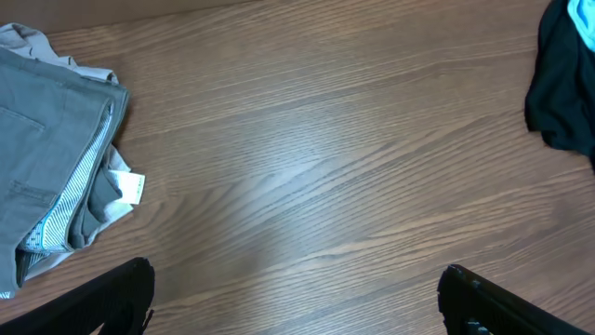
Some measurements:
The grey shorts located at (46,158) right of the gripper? no
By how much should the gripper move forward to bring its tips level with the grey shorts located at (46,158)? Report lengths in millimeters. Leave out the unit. 204
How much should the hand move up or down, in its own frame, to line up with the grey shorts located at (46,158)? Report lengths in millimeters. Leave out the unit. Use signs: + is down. 52
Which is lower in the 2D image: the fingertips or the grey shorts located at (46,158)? the fingertips
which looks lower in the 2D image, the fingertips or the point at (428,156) the fingertips
